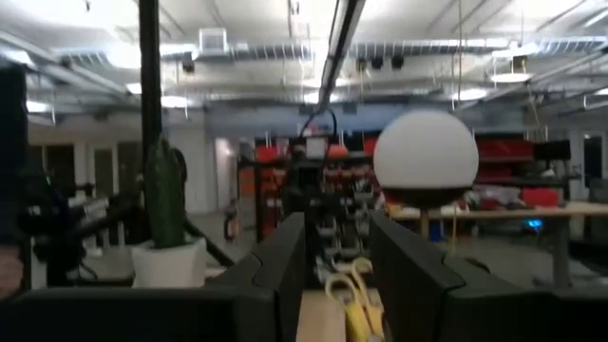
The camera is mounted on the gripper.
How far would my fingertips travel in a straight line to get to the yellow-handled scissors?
Roughly 0.323 m.
